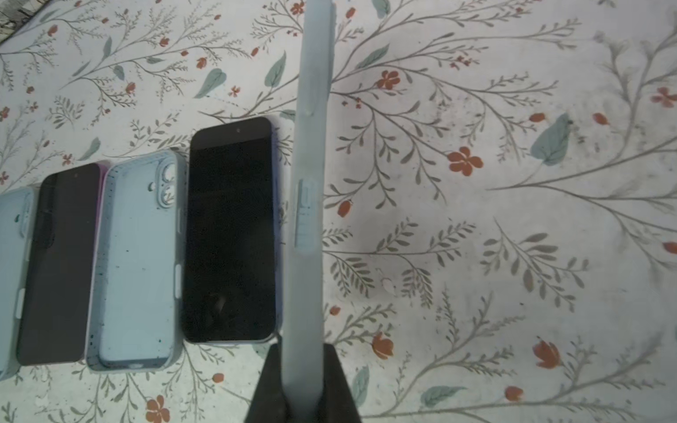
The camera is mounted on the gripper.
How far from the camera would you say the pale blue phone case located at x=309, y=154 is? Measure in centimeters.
About 9.2 cm.
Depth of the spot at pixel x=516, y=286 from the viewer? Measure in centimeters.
Its depth is about 17.7 cm.
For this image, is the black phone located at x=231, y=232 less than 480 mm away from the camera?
Yep
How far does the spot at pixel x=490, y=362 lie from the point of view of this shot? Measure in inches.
It's 6.8 in away.
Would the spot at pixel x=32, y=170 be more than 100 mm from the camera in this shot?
Yep
